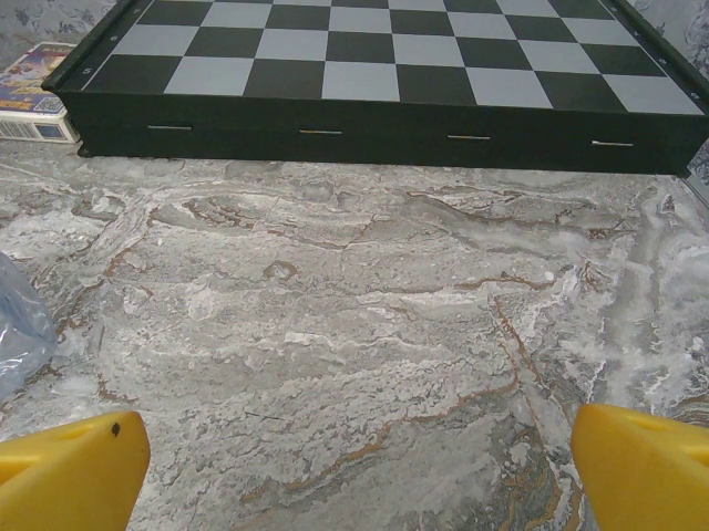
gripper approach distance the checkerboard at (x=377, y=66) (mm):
196
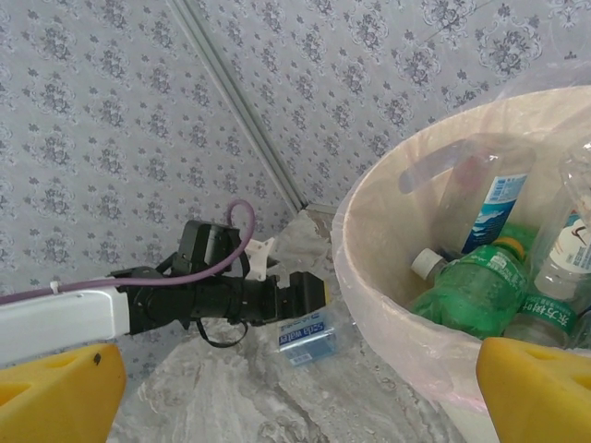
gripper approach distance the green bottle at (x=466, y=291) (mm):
146
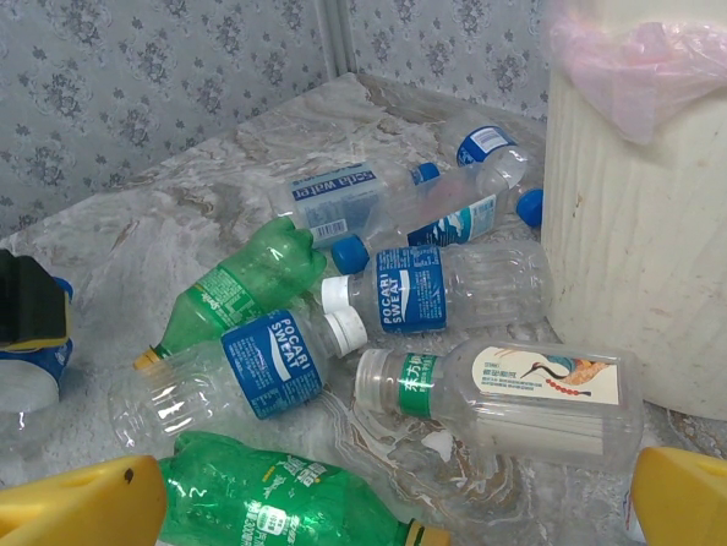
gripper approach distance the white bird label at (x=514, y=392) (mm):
141
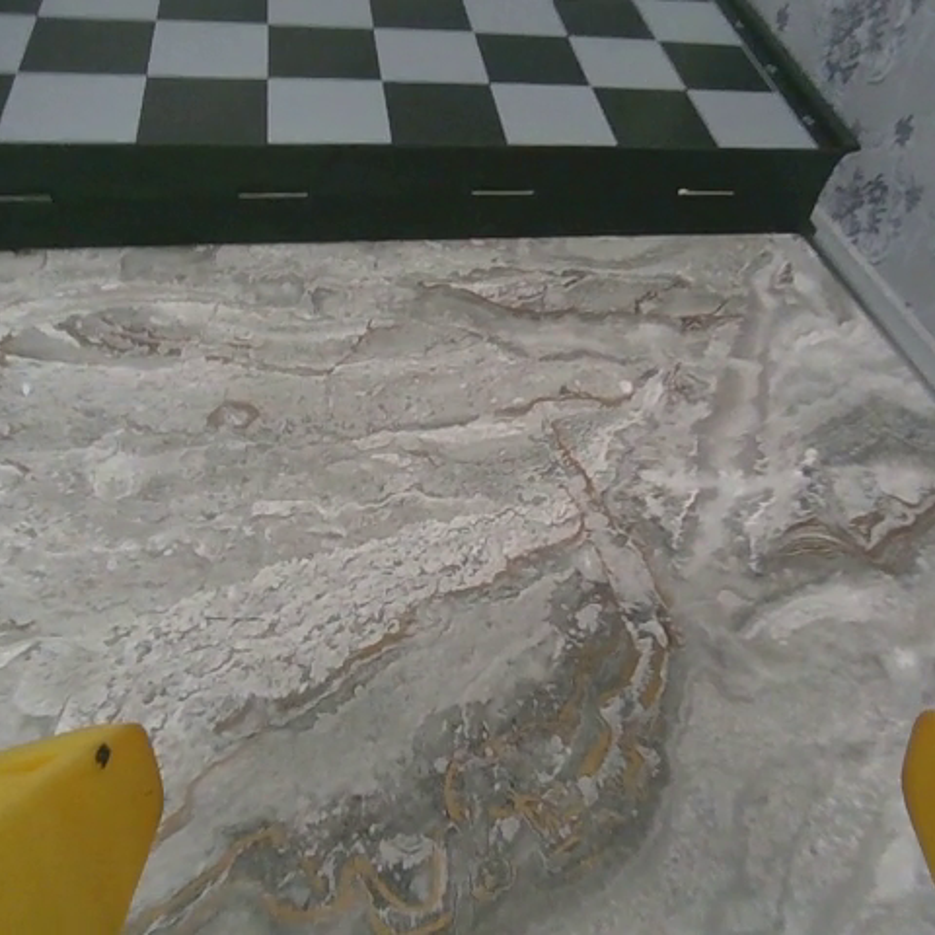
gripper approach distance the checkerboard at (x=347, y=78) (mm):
237
